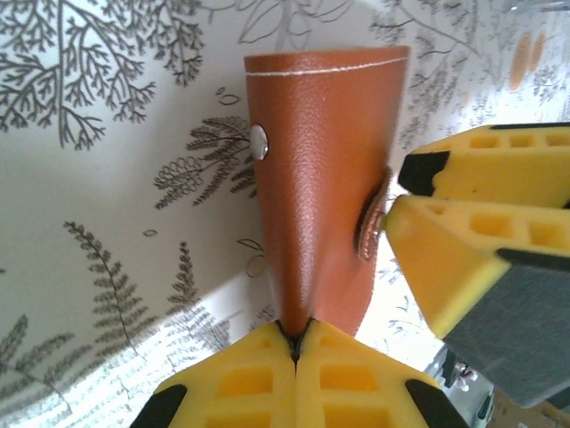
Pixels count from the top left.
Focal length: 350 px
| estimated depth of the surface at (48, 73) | 6.3 centimetres |
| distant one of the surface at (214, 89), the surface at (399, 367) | the surface at (214, 89) |
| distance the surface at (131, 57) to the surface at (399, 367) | 8.2 centimetres |
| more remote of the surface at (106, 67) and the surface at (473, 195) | the surface at (473, 195) |
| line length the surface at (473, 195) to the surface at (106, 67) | 12.6 centimetres |
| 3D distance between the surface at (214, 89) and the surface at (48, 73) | 3.5 centimetres |
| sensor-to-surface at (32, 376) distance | 7.7 centimetres |
